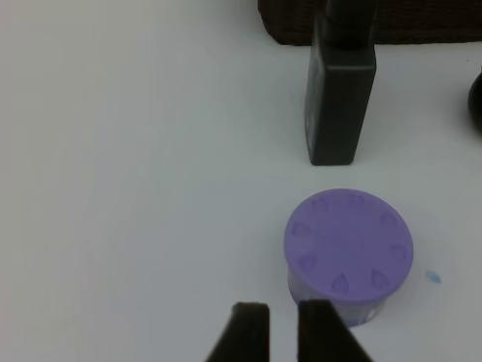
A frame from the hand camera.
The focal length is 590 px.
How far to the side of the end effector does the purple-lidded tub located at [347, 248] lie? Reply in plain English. Centering the tool tip on the purple-lidded tub located at [347, 248] calls for a sideways translation of 1.7 inches to the right.
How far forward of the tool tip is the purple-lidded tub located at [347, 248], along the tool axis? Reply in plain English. Counting only the direction the gripper points, the purple-lidded tub located at [347, 248] is ahead of the jaw tips by 7.9 inches.
